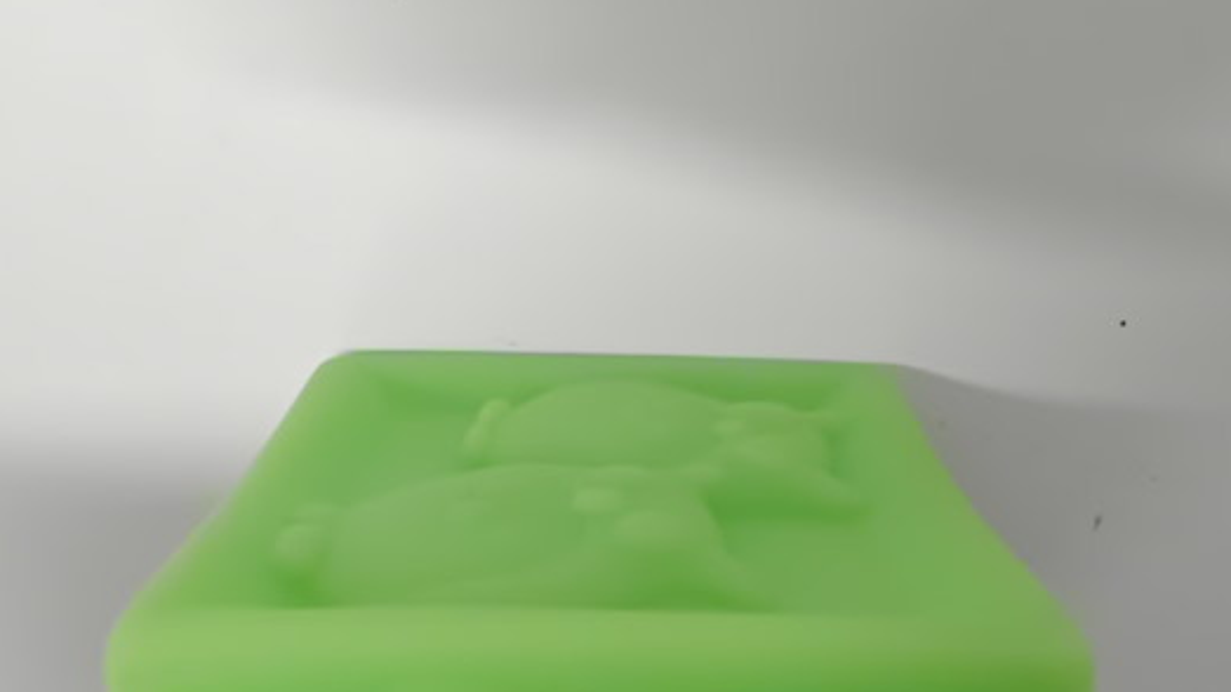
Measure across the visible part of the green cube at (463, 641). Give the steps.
Physical span ~ 5.5 cm
Edge pixels: (114, 641), (1081, 641)
Span in the image = 1081 - 114 = 967 px
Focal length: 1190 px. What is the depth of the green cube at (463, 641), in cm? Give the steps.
Distance = focal length * physical span / span in the image = 1190 * 5.5 / 967 = 6.8 cm
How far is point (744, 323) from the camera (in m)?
0.111
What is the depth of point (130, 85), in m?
0.106
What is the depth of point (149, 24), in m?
0.104
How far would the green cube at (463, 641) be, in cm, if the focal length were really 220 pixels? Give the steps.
Distance = focal length * physical span / span in the image = 220 * 5.5 / 967 = 1.3 cm
